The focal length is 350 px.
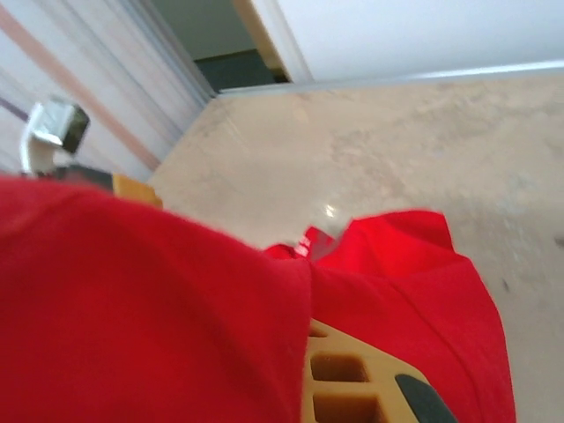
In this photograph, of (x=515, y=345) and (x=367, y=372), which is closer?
(x=367, y=372)

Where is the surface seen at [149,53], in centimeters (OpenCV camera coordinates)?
(-32.2, -38.4, 84.9)

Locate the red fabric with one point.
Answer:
(150, 308)

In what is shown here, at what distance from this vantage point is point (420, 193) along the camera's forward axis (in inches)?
18.05

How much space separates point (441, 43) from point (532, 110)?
0.236 meters

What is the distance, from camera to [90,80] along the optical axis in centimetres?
76.0

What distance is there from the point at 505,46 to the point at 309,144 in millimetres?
355

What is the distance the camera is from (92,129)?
2.562 feet

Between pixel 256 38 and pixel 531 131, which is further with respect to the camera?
pixel 256 38

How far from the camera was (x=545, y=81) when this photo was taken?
472mm

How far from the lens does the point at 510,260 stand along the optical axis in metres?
0.360

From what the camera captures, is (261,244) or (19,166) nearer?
(261,244)

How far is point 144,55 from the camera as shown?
0.843 metres

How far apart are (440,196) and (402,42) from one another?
364 millimetres

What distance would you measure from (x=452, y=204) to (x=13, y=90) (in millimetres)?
796

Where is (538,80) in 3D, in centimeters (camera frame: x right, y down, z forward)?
(35.9, -17.9, 47.9)

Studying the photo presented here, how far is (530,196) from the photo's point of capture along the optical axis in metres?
0.389

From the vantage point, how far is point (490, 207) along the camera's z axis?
0.403 meters
